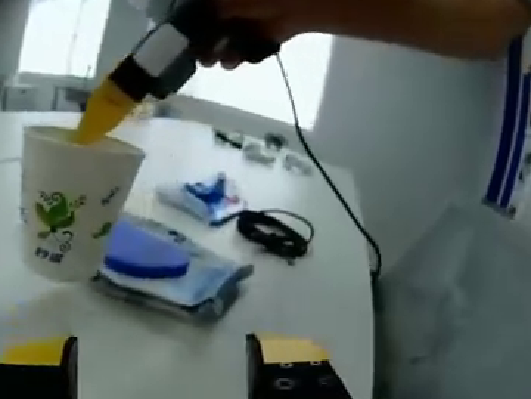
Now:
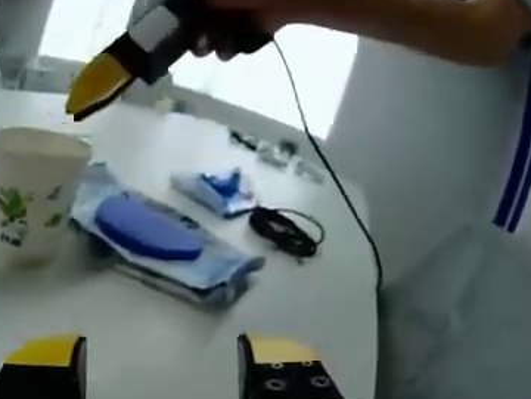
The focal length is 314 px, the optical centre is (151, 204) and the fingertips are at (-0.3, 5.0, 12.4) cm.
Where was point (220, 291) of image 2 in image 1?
[208, 307]
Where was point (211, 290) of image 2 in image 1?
[199, 306]
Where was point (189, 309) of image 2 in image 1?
[179, 325]
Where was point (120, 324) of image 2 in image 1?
[110, 347]
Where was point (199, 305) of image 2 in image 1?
[189, 320]
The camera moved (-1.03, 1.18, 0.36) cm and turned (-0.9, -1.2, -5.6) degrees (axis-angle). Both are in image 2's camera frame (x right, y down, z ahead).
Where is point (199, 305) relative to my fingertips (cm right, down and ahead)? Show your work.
Match in image 1: (189, 320)
Lens distortion: small
With the camera's turn undone = (189, 320) rotated by (0.9, 1.2, 5.6) degrees = (184, 318)
Parallax in x = 184 − 199 = -15 px
Pixels from centre = 184 − 151 = 33 px
Depth = (focal length × move right − pixels from centre × move ahead) / parallax = (314 × (-1.03) − 33 × 0.36) / (-15) = (-323.42 − 11.88) / (-15) = -335.3 / (-15) = 22.4 cm
Right of the camera ≈ 3.5 cm
Down from the camera ≈ 7.5 cm
From the fingertips = (right, down, depth) − fingertips = (3.5, 7.5, 22.4) − (-0.3, 5.0, 12.4) = (3.8, 2.5, 10.0) cm
If I closed now, would that point be between the fingertips? no
